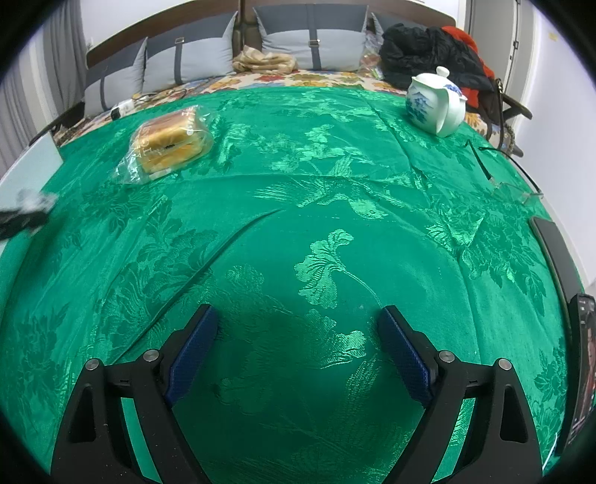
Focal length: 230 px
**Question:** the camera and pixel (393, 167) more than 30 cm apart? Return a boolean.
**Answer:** False

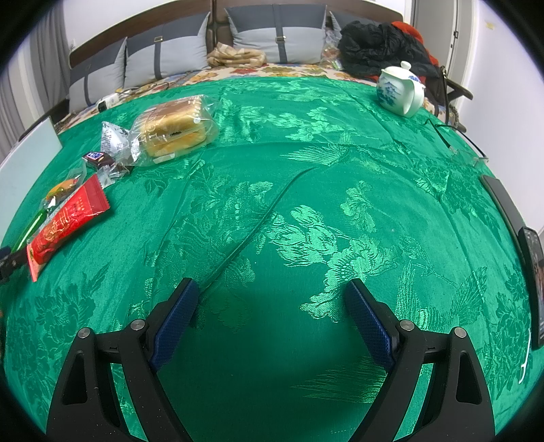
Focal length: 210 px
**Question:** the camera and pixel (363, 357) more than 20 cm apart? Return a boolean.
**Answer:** False

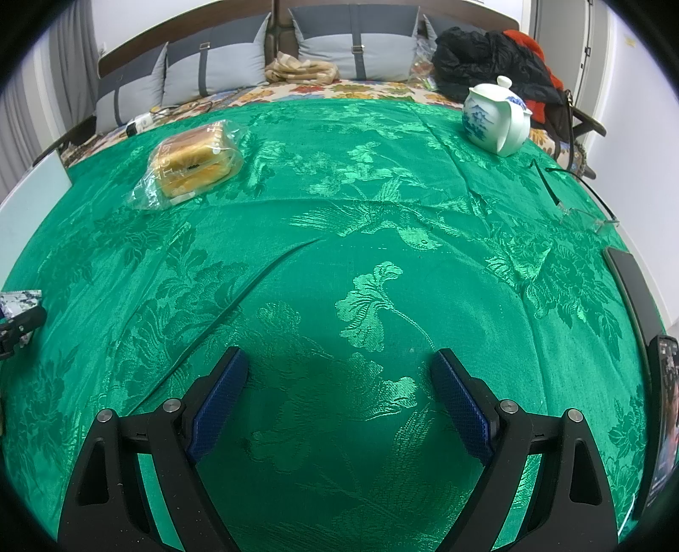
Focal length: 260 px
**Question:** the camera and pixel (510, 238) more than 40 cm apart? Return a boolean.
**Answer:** False

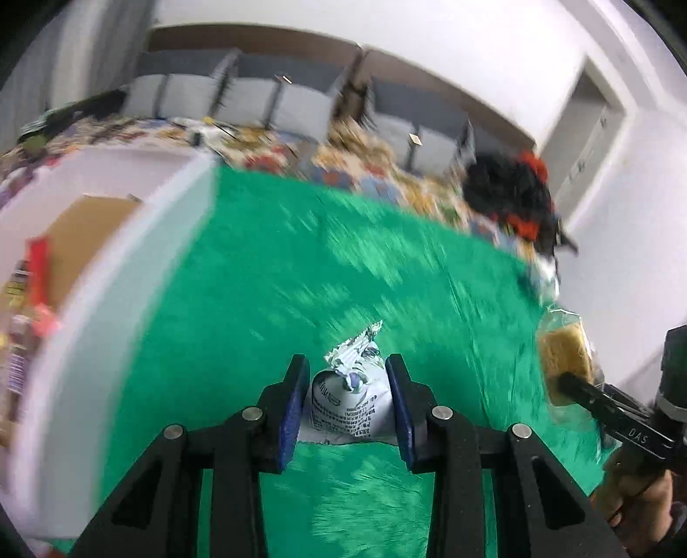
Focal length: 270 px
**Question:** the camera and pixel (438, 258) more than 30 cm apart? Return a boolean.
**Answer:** True

